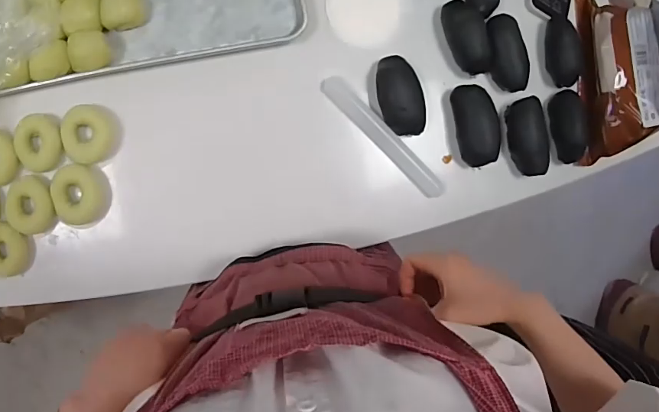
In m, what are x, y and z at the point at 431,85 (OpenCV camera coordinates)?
(0.149, -0.166, 0.646)

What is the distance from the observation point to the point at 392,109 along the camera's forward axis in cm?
60.1

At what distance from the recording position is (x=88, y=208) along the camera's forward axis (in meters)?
0.587

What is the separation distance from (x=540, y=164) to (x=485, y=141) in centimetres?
10.0

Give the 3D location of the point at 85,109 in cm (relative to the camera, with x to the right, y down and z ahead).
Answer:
(-33.2, -12.5, 57.1)

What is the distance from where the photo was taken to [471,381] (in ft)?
0.811

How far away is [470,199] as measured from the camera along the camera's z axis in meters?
0.669

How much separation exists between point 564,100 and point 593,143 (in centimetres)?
8.7

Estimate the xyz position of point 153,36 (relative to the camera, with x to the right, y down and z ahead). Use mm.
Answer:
(-244, -233, 590)

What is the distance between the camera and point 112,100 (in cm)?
58.6

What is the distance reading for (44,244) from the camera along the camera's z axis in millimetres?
593

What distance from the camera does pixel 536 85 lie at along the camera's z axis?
0.672 m

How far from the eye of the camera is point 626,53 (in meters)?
0.605

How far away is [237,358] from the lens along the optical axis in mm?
304
